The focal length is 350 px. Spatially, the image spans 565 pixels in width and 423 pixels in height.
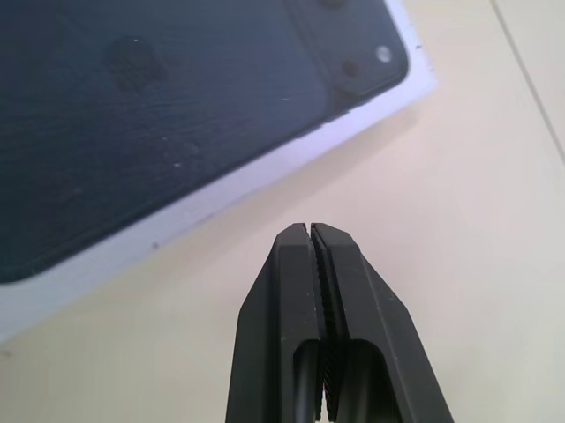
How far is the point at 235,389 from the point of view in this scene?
57 mm

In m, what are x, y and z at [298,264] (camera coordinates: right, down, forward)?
(0.004, 0.011, 0.073)

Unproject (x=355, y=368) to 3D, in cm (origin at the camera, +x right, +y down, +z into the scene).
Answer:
(1.4, 2.8, 6.1)

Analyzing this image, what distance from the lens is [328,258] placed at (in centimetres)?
7.5

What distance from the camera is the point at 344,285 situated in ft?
0.222

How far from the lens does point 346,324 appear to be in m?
0.060

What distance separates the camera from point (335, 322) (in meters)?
0.062

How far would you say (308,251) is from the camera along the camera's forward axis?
3.08 inches

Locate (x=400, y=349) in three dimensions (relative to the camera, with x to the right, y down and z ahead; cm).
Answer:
(2.2, 2.4, 6.1)

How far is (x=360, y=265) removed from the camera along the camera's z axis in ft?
0.240

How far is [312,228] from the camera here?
90 mm

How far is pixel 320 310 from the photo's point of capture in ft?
0.220
